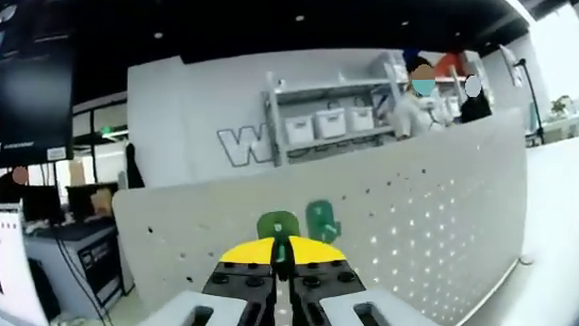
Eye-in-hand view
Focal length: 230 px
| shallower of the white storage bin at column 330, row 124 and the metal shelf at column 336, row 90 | white storage bin |
